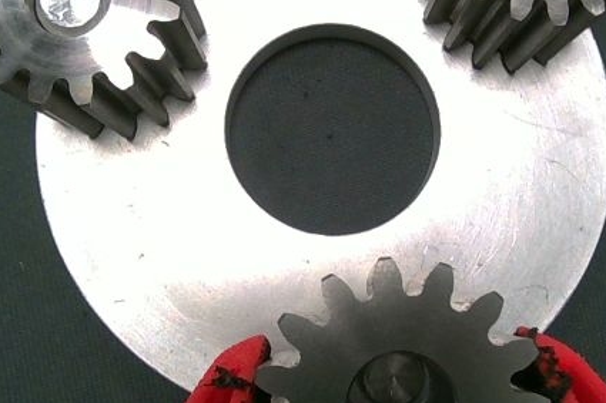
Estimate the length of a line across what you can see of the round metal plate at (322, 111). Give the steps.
Physical span ≈ 13.3 cm
Edges: (39, 160), (600, 65)
Span in the image = √((600 − 39)² + (160 − 65)²) = 569 px
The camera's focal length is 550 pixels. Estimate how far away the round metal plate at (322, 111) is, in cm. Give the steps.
Depth = focal length × physical span / span in the image = 550 × 13.3 / 569 = 12.9 cm
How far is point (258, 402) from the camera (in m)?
0.080
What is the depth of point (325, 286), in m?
0.078
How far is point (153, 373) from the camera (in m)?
0.126
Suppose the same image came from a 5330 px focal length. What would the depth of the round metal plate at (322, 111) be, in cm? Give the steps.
Depth = focal length × physical span / span in the image = 5330 × 13.3 / 569 = 124.6 cm
